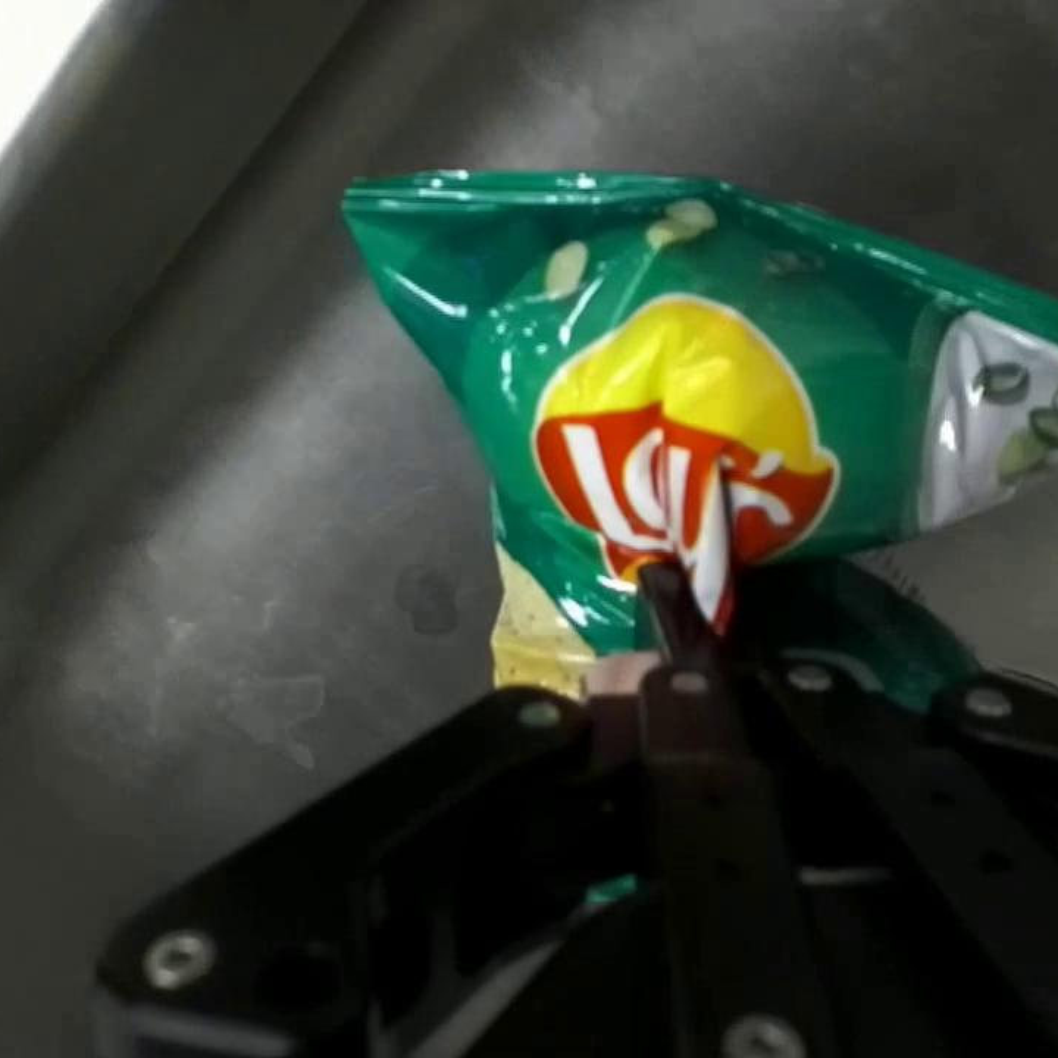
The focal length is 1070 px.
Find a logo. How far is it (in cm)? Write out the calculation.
Position in the image: (684, 460)
Opposite edges: (598, 341), (769, 556)
Apparent span = √((769 - 598)² + (556 - 341)²) = 275 px
Real span ≈ 3.8 cm
Distance from the camera = focal length · real span / apparent span = 1070 · 3.8 / 275 = 14.8 cm
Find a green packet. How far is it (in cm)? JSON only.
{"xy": [756, 387], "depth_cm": 13.9}
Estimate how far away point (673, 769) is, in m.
0.10
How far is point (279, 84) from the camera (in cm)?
22.6
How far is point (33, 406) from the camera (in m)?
0.27
